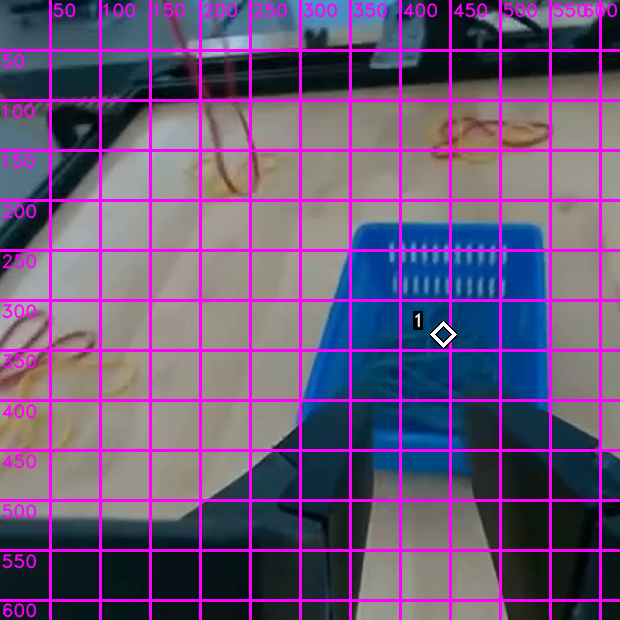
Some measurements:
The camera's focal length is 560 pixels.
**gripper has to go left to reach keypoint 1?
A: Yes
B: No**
B: No

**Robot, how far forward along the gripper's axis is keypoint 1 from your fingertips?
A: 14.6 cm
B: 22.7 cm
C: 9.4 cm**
B: 22.7 cm

